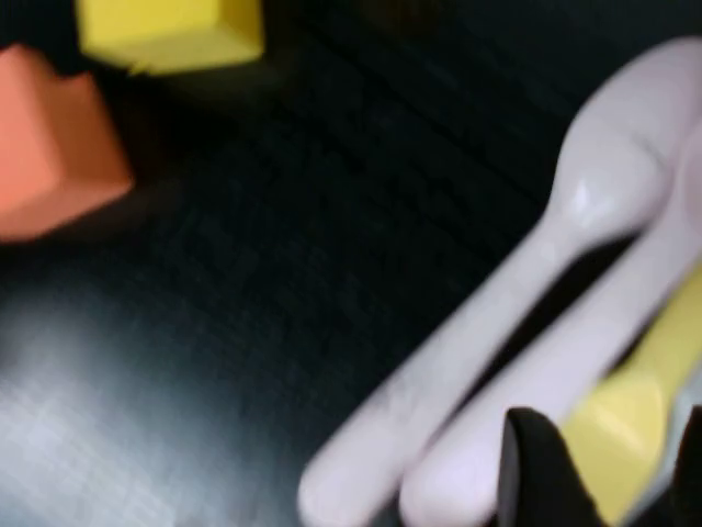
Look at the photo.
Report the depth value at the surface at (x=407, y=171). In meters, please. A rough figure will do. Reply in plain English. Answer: Seen from the camera, the surface at (x=407, y=171) lies at a depth of 0.20 meters.
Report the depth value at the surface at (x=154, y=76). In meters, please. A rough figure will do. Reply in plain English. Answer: Seen from the camera, the surface at (x=154, y=76) lies at a depth of 0.21 meters.
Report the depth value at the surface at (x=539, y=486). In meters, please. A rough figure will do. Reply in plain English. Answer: Seen from the camera, the surface at (x=539, y=486) lies at a depth of 0.09 meters.
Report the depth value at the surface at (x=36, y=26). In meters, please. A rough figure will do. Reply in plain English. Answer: Seen from the camera, the surface at (x=36, y=26) lies at a depth of 0.22 meters.
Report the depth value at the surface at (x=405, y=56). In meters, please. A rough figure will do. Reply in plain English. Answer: Seen from the camera, the surface at (x=405, y=56) lies at a depth of 0.20 meters.
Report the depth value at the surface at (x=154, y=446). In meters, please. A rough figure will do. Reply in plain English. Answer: Seen from the camera, the surface at (x=154, y=446) lies at a depth of 0.22 meters.
